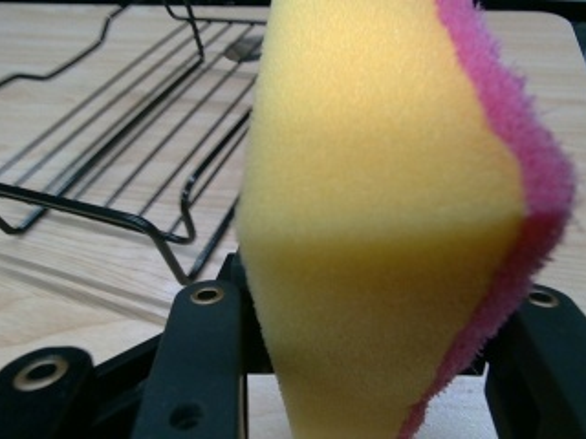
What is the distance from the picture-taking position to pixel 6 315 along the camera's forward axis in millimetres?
186

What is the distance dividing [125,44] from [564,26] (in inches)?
14.84

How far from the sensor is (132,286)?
0.614 feet

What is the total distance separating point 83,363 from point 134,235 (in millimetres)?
155

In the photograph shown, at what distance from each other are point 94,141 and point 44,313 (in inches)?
5.12

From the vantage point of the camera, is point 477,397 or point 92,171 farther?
point 92,171

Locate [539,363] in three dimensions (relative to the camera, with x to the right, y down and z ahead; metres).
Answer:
(0.038, 0.022, 0.058)

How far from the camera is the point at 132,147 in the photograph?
0.860 feet

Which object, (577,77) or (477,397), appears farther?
(577,77)

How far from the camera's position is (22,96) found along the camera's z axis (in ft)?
1.075

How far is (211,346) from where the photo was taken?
64 mm

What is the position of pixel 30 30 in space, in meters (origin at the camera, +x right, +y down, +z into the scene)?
(-0.268, -0.194, 0.422)

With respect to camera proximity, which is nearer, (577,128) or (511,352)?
(511,352)

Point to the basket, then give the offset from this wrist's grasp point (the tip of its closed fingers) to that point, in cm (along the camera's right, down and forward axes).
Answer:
(105, 117), offset (-14.9, -7.9, 17.9)

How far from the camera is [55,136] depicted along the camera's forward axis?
0.282 metres

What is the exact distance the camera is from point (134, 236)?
208mm

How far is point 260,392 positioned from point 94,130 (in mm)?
221

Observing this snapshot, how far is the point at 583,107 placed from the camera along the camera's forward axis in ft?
0.767
